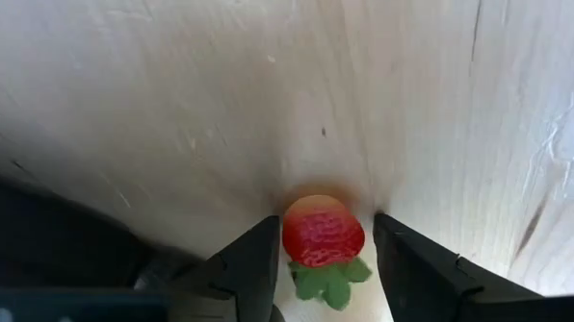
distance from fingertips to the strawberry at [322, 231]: 1.7 cm.
